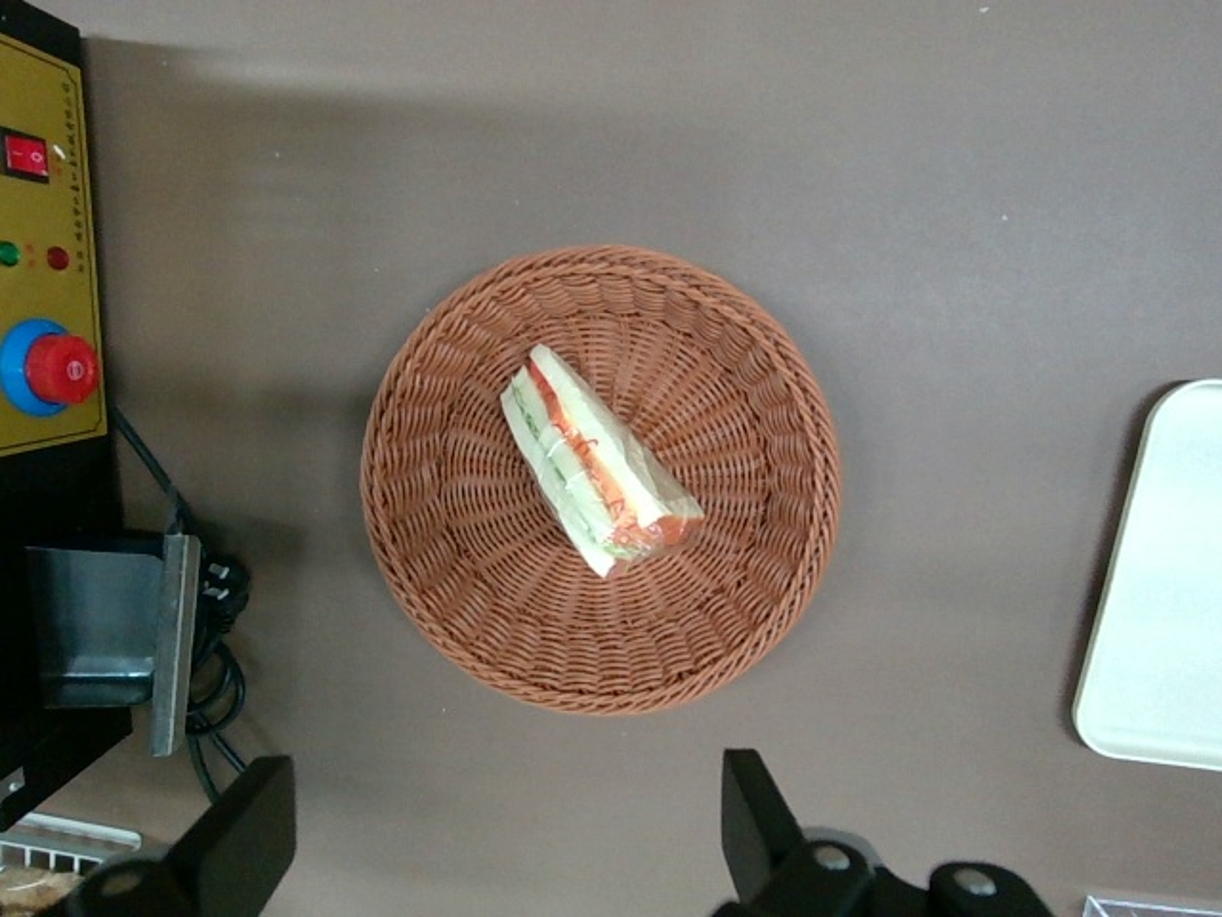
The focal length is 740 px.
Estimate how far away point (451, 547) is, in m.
0.50
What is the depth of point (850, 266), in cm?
46.9
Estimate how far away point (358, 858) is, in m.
0.58
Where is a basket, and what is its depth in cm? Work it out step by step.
Location: (443, 575)
Opposite edges: (359, 480), (839, 480)
Apparent size = 839 − 359 = 480 px
Physical size ≈ 29.1 cm
Distance from the camera = focal length × physical size / apparent size = 740 × 29.1 / 480 = 44.9 cm
